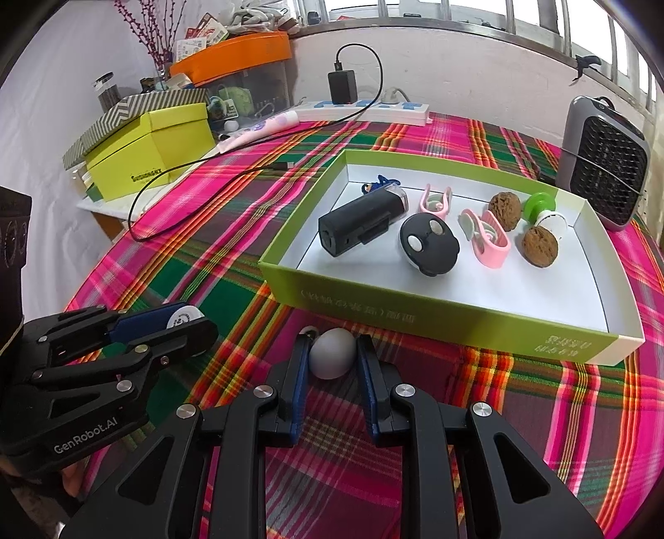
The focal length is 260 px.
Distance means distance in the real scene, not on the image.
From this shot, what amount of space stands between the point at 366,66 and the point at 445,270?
0.549m

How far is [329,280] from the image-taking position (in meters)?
0.113

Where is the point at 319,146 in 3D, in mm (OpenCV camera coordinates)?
(-14, -175, 309)

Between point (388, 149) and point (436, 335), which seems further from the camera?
point (388, 149)

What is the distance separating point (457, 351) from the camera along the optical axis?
117mm

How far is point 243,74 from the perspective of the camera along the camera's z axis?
1.226ft

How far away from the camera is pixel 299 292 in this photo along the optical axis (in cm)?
13.2

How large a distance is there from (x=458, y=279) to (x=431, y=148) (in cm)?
20.8

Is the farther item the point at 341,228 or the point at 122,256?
the point at 122,256

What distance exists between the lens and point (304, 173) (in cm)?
25.8

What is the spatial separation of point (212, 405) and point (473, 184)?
0.814 ft

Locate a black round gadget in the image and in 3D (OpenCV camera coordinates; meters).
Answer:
(430, 245), at (0.060, -0.020, 0.144)

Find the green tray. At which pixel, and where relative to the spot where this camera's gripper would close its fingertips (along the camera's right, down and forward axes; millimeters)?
[457, 319], offset (55, -18, -26)

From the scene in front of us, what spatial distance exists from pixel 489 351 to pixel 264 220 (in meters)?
0.193

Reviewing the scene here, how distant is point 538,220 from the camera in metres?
0.139

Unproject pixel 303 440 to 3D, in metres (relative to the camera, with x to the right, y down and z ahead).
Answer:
(-0.013, 0.076, 0.102)

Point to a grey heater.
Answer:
[606,166]

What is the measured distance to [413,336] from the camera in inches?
4.99

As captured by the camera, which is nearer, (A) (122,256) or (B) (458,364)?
(B) (458,364)

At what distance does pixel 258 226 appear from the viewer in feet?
0.684

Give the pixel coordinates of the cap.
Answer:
(185,318)
